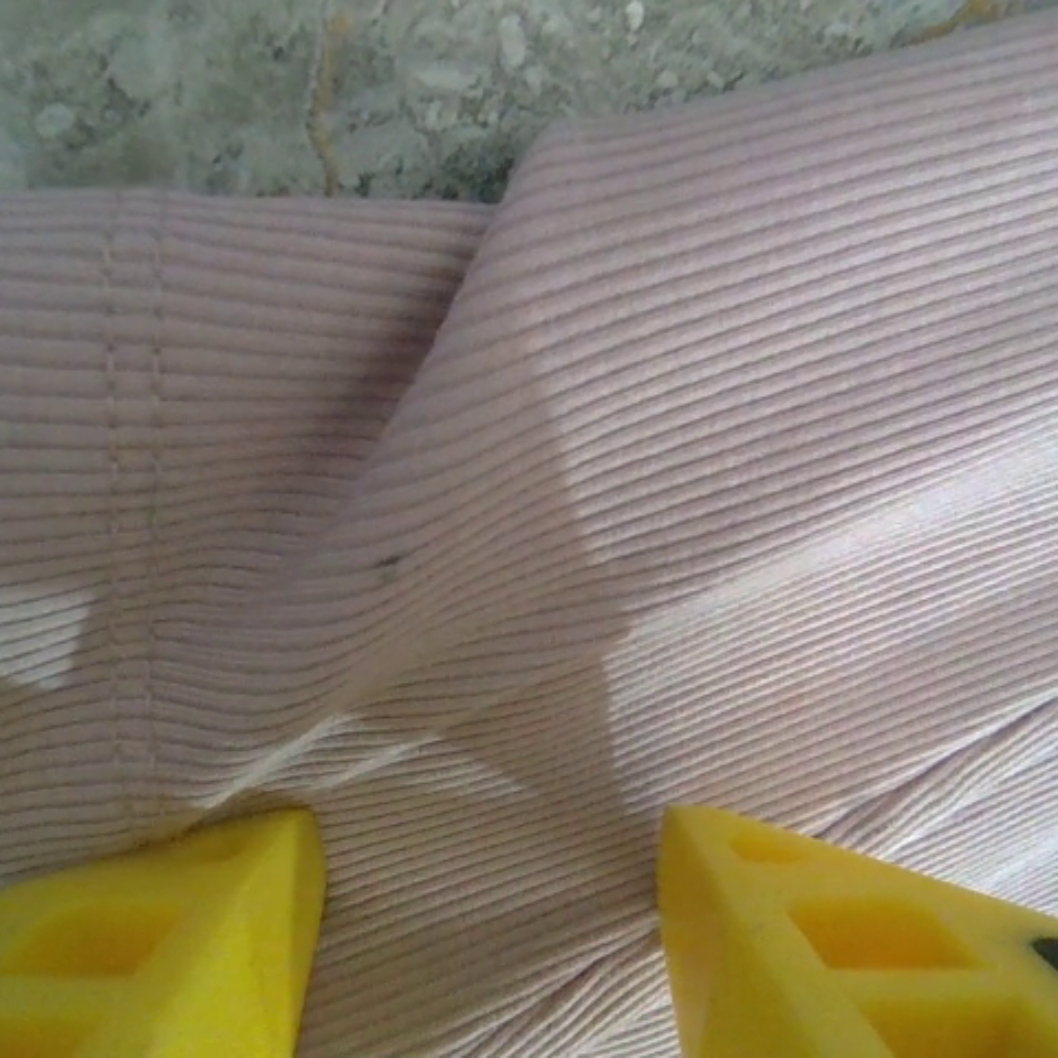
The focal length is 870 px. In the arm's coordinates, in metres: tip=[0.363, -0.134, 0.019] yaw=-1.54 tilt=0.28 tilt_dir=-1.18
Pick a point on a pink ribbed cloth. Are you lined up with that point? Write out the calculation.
Pink ribbed cloth: pixel (717, 472)
Spot straight below the gripper: (483, 855)
Gap right in the image ≈ 0.019 m
Gap up in the image ≈ 0.043 m
Image right, in the arm's axes = (cos(yaw), sin(yaw)) = (cos(-1.54), sin(-1.54)) = (0.031, -1.000)
Image up, in the arm's axes = (-sin(yaw), cos(yaw)) = (1.000, 0.031)
Move = gap right × image right + gap up × image up = 0.019 × (0.031, -1.000) + 0.043 × (1.000, 0.031) = (0.044, -0.018) m
Target = tip + move = (0.363, -0.134) + (0.044, -0.018) = (0.407, -0.152) m
Distance to move = √(0.044² + (-0.018)²) = 0.048 m
Lined up (within 0.02 m)? 0.048 ≥ 0.02, so no
